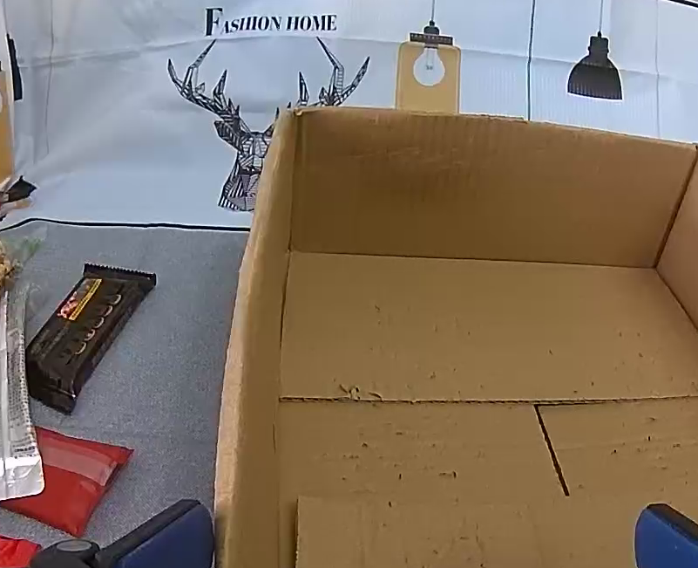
Of the red packet at (69,482) and the cardboard box at (518,189), the one in front from the camera's view is the red packet.
The range from the camera to the surface at (235,97) is 56.6 centimeters.
The distance between the lens and the surface at (154,111) is 56.1 centimeters.
The estimated depth of the grey cloth at (160,372) from the camera is 34.4 centimeters.
